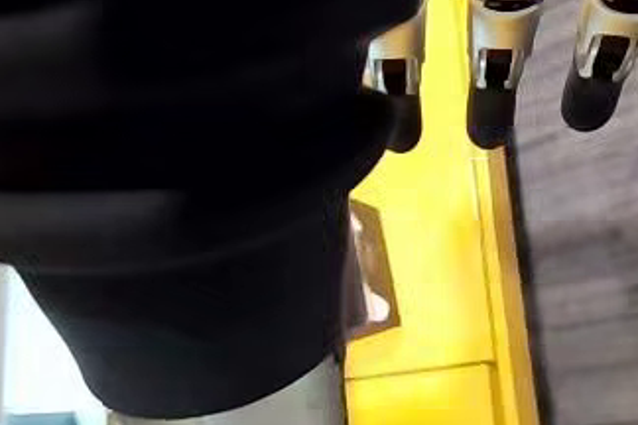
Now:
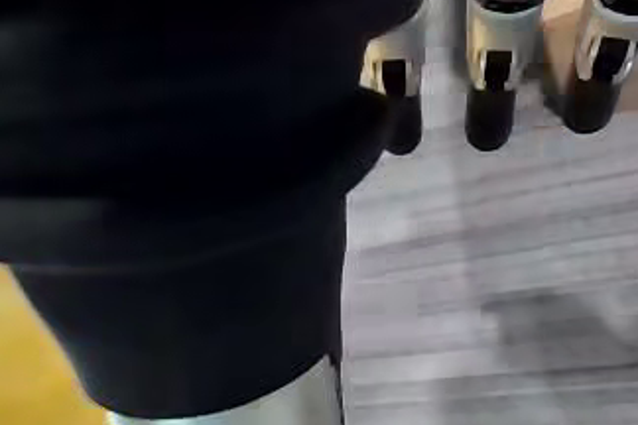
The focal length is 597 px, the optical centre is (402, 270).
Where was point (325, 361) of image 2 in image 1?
on the gripper
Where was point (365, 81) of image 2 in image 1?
on the gripper
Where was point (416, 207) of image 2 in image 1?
out of view
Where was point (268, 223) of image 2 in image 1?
on the gripper
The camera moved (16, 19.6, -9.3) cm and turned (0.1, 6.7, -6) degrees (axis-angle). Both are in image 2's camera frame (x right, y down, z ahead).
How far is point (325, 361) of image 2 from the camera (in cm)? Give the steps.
Match in image 1: it moves with the camera, so can't triangulate
Estimated depth ≈ 8.2 cm
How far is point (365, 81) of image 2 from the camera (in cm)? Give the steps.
Match in image 1: it moves with the camera, so can't triangulate
Estimated depth ≈ 12.9 cm
